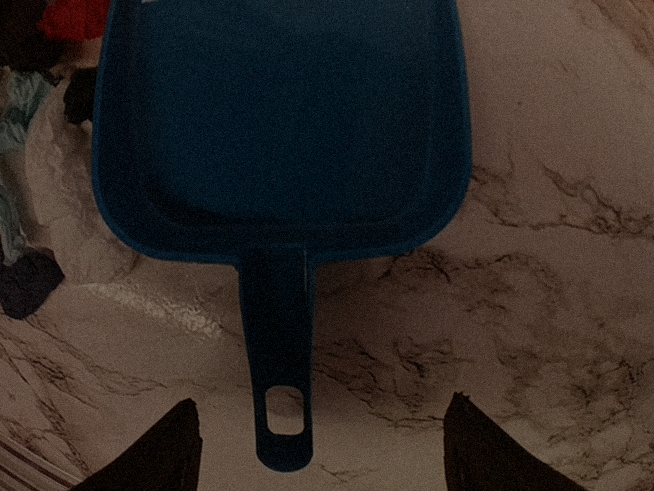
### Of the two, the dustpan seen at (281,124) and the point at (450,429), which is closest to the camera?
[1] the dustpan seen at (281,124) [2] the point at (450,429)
[2]

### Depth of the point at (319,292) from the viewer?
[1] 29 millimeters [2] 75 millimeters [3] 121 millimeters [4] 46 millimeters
[3]

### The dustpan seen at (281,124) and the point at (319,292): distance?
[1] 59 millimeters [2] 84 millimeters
[1]

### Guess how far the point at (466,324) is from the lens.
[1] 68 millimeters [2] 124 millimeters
[2]

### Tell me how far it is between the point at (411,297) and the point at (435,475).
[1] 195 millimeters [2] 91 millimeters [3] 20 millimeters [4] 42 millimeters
[2]

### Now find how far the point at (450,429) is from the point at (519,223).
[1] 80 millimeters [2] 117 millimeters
[1]

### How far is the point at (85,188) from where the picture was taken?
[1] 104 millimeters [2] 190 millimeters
[1]

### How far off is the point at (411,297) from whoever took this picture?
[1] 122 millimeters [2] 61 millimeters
[1]

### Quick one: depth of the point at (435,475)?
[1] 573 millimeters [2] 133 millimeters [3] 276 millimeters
[2]

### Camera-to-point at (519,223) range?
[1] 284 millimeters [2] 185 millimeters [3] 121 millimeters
[3]

